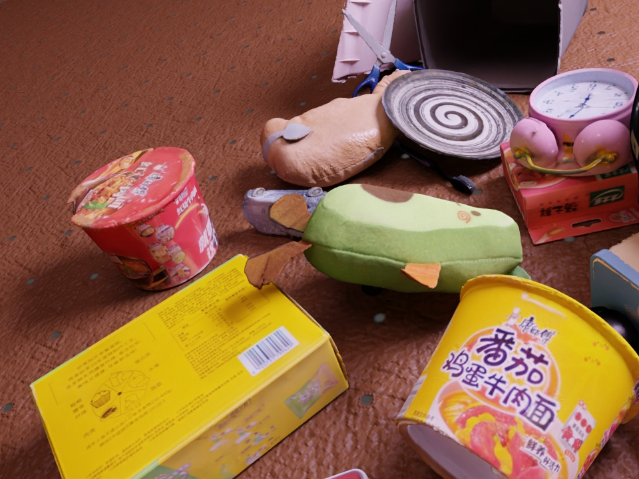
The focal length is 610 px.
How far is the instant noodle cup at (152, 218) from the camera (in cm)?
66.6
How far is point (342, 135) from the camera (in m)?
0.720
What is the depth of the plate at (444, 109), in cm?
74.0
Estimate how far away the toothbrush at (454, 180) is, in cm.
73.1
